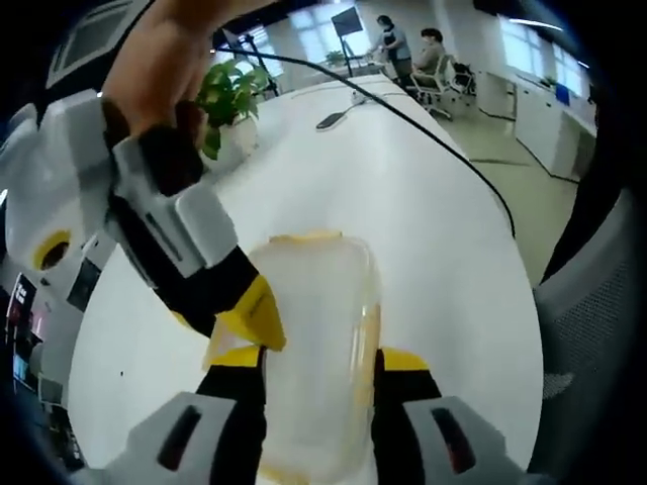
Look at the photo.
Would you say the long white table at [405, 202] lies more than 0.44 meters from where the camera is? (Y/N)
N
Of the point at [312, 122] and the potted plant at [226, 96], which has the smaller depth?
the potted plant at [226, 96]
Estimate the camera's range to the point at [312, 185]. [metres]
0.346 meters
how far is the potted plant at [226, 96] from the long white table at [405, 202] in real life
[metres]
0.454 meters
